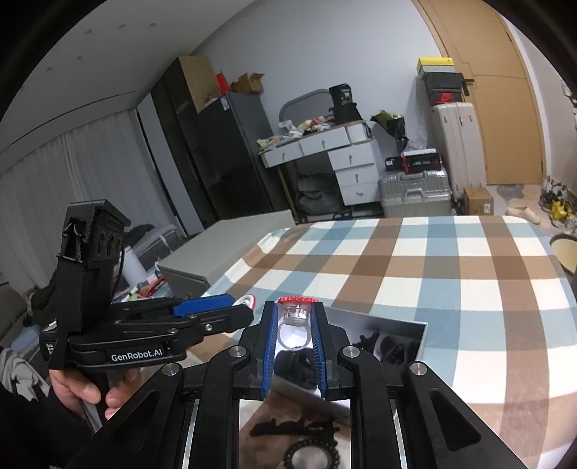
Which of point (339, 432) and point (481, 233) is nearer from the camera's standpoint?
point (339, 432)

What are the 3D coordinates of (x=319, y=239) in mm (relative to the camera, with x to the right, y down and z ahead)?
(61, -28, 550)

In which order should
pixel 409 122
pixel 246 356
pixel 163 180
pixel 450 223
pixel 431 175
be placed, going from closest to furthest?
pixel 246 356 < pixel 450 223 < pixel 431 175 < pixel 409 122 < pixel 163 180

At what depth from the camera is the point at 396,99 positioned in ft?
4.712

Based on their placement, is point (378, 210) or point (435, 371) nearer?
point (435, 371)

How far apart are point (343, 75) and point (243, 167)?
129.5 cm

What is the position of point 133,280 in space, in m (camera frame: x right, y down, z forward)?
(-0.910, 0.167, 1.007)

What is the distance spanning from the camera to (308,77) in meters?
1.642

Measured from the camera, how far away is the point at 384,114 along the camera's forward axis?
4.487 feet

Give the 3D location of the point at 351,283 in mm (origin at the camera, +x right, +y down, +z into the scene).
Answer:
(94, 55, 361)

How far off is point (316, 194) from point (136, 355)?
1983 mm

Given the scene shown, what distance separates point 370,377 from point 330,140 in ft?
5.565

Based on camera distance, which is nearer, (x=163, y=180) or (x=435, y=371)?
(x=435, y=371)

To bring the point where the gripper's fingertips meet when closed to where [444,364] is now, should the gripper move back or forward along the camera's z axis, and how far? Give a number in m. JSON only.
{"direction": "forward", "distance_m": 0.044}

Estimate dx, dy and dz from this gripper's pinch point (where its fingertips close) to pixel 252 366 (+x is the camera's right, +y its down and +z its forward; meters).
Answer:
(-0.017, 0.006, -0.056)

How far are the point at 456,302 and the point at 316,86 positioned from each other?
215.4 cm

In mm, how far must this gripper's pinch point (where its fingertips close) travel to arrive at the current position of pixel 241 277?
405

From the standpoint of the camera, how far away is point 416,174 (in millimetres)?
1144

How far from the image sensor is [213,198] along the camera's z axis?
2503mm

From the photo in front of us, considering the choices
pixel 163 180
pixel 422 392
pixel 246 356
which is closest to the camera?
pixel 422 392

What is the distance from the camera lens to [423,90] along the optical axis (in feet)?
4.163

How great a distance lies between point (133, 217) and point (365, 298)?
139.71 inches

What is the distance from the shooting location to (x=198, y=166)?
233.1cm

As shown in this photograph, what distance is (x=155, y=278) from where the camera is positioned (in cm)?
95.5

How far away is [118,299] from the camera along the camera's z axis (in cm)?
84.2

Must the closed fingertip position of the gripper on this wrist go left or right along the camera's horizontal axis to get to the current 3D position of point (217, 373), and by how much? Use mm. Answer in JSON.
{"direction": "left", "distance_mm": 28}

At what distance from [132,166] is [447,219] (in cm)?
377.9
